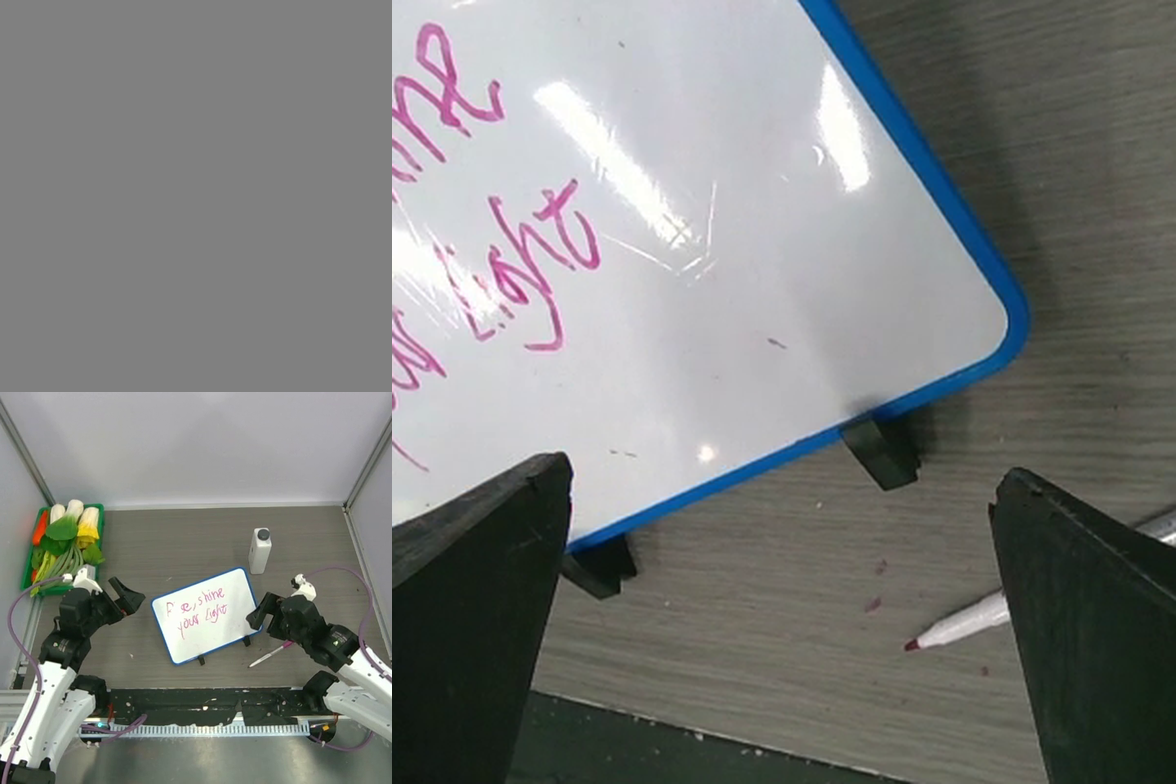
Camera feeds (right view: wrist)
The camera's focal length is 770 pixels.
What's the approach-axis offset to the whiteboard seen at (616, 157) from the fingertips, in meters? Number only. 0.102
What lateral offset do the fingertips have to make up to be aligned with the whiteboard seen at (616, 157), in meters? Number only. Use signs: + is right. -0.046
